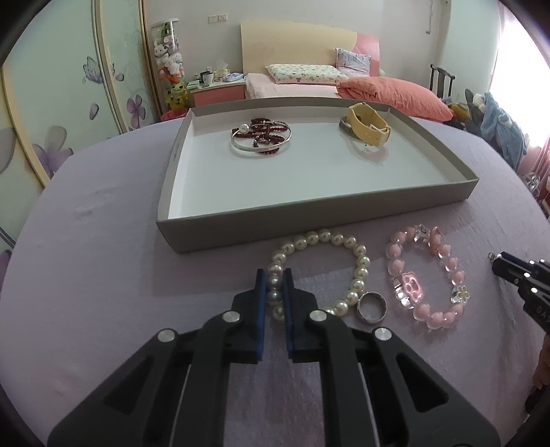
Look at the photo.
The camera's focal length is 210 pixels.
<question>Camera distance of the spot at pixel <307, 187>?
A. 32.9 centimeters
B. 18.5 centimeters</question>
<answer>B</answer>
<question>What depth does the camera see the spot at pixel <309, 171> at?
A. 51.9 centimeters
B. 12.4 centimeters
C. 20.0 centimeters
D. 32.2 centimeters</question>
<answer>C</answer>
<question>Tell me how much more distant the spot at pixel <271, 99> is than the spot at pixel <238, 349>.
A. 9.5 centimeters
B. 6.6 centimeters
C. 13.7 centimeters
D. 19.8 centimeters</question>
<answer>D</answer>
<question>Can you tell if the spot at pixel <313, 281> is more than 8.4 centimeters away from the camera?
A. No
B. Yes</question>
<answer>B</answer>
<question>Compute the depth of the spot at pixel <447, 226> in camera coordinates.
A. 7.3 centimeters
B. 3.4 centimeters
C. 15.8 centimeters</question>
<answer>C</answer>
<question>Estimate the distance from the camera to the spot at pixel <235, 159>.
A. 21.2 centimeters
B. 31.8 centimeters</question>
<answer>A</answer>
